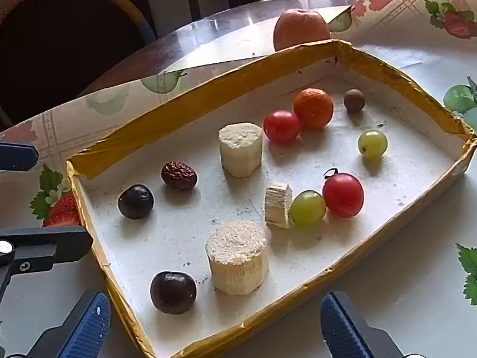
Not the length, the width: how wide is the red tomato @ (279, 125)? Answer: about 1.2in
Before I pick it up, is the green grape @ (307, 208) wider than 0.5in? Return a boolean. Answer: true
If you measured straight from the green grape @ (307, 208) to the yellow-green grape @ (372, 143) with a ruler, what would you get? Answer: about 3.5in
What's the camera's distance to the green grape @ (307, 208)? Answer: about 8.8in
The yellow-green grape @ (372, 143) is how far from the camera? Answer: about 10.0in
